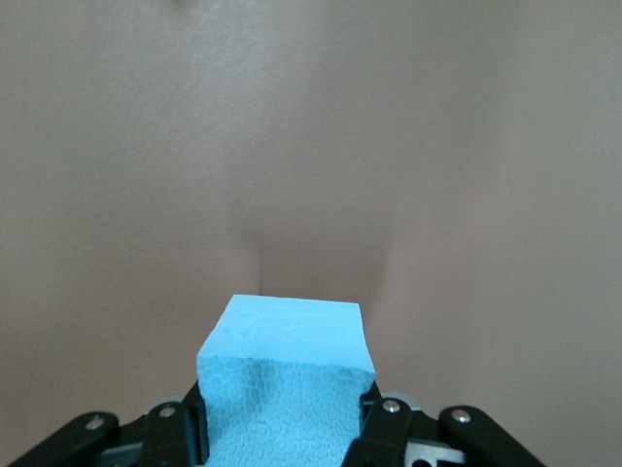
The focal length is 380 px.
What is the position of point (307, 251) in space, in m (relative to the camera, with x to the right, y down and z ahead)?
(-0.003, 0.009, 0.213)

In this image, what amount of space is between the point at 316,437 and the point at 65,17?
22.8cm

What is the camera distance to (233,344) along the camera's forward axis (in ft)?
0.416

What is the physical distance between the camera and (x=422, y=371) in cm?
22.7

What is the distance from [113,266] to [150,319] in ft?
0.121

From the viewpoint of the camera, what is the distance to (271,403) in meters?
0.120

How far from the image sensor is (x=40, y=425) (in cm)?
22.3

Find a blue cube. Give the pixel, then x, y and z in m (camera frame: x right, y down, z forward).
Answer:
(288, 384), at (-0.008, 0.048, 0.119)

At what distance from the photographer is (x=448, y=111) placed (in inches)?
8.05

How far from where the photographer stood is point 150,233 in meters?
0.208

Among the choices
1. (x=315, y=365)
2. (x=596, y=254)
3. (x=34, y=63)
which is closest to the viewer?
(x=315, y=365)

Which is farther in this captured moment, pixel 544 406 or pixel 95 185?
pixel 544 406

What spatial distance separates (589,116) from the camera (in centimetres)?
20.8

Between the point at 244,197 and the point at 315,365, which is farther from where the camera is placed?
the point at 244,197

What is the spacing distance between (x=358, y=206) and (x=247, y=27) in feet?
0.363

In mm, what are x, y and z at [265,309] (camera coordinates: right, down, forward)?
(-20, 31, 157)

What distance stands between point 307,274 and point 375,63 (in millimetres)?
121

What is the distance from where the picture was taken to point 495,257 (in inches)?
8.58
